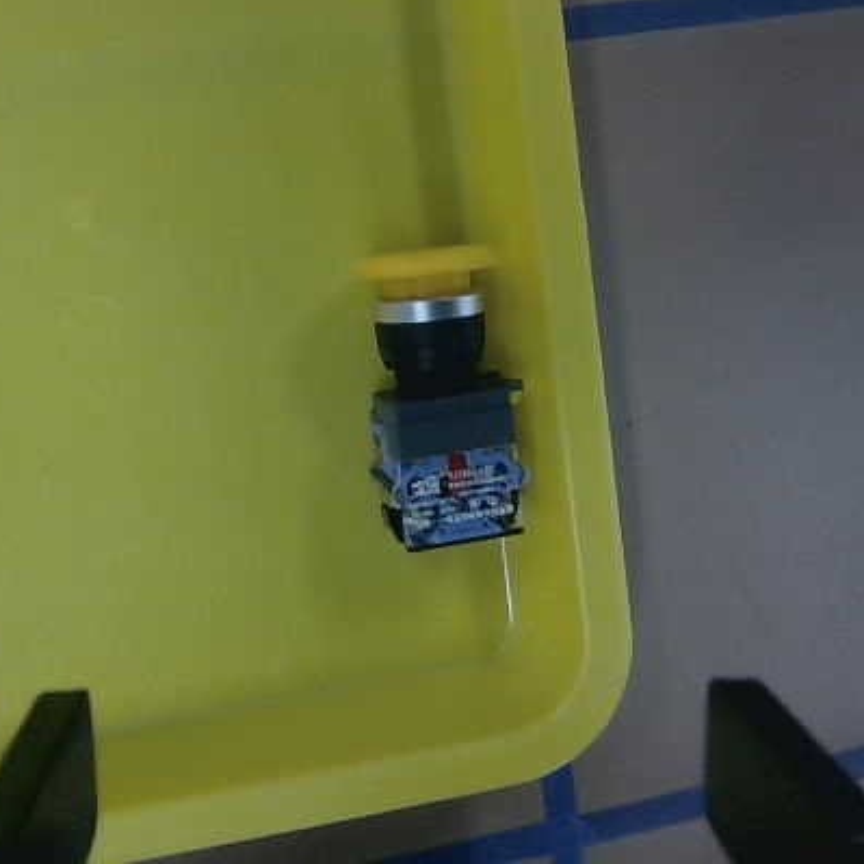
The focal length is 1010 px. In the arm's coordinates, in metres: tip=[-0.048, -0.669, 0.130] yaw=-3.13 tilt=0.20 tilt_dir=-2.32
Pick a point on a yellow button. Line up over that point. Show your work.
Yellow button: pixel (442, 410)
Going straight down, the gripper lands at: (301, 565)
Error right in the image ≈ 0.034 m
Error up in the image ≈ 0.044 m
Image right, in the arm's axes = (cos(yaw), sin(yaw)) = (cos(-3.13), sin(-3.13)) = (-1.000, -0.012)
Image up, in the arm's axes = (-sin(yaw), cos(yaw)) = (0.012, -1.000)
Move = error right * image right + error up * image up = 0.034 * (-1.000, -0.012) + 0.044 * (0.012, -1.000) = (-0.033, -0.044) m
Target = tip + move = (-0.048, -0.669) + (-0.033, -0.044) = (-0.081, -0.713) m
Length of the move = sqrt((-0.033)^2 + (-0.044)^2) = 0.055 m
Lined up to begin with (within 0.02 m)? 0.055 >= 0.02, so no
